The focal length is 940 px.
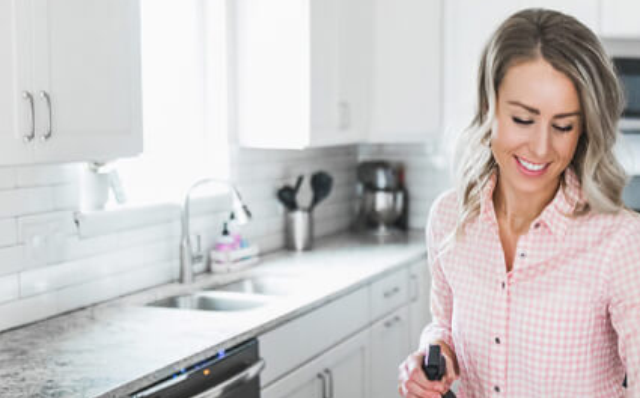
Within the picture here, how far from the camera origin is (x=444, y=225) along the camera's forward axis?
170cm

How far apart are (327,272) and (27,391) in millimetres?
1661

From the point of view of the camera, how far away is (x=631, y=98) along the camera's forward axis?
4.10m

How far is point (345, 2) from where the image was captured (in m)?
4.08

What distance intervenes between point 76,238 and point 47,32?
84 cm

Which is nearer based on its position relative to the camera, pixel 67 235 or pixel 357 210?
pixel 67 235

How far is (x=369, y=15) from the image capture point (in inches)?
172

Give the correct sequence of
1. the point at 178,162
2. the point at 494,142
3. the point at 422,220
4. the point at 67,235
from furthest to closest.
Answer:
1. the point at 422,220
2. the point at 178,162
3. the point at 67,235
4. the point at 494,142

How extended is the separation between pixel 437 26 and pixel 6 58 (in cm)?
273

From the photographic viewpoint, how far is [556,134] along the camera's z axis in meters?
1.41

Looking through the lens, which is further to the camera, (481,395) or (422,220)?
(422,220)

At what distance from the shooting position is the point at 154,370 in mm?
2214

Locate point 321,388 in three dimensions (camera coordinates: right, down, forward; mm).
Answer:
(6, 633, 3134)

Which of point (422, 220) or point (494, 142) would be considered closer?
point (494, 142)

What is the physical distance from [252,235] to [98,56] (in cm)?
161

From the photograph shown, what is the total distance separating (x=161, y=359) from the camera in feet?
7.53

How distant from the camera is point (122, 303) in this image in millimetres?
2989

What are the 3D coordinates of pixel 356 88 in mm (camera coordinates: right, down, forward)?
(165, -497, 4232)

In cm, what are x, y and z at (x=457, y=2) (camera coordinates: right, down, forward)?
(66, -94, 449)

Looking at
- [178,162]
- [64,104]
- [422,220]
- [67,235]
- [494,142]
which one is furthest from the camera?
[422,220]

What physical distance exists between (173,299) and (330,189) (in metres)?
1.38

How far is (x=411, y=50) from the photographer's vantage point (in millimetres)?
4466

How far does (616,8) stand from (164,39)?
6.72 ft
